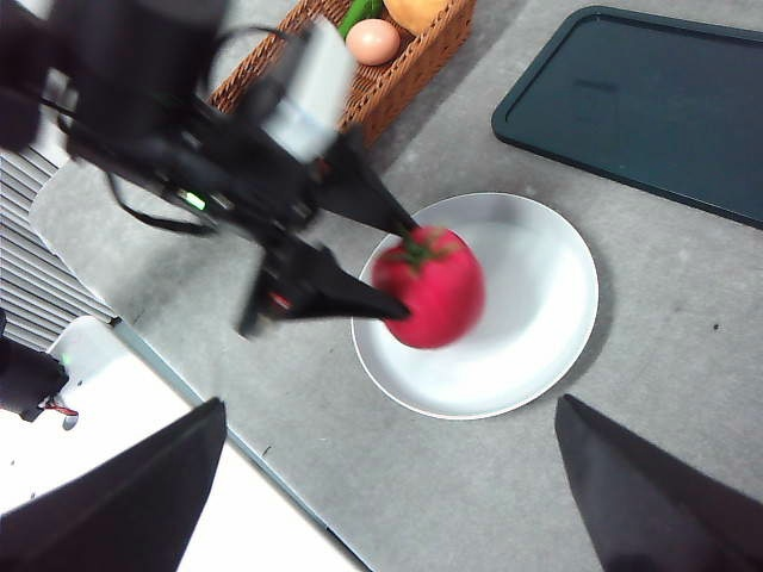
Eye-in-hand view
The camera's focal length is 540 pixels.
Tell me if the tomato is further right than the fingers. Answer yes or no. Yes
how much do we shift the wrist sideways to center the fingers on the basket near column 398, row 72
Use a full sentence. The off-center distance of the basket from the gripper centerline is 0.7 centimetres right.
What is the projected distance from the fingertips to the tomato along the approach direction? Use a full sentence. The forward offset of the tomato from the gripper's fingertips along the approach axis is 19.0 centimetres.
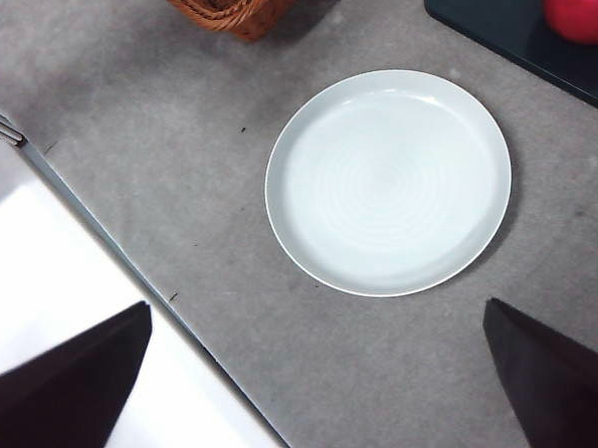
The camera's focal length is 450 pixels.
Tell me if the tomato is further right than the fingers. Answer yes or no. Yes
how much do we shift the wrist sideways to center the fingers on the plate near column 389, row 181
Use a full sentence. The off-center distance of the plate from the gripper centerline is 5.7 centimetres right.
What is the projected distance from the fingertips to the tomato along the approach direction? Use a full sentence. The forward offset of the tomato from the gripper's fingertips along the approach axis is 22.9 centimetres.
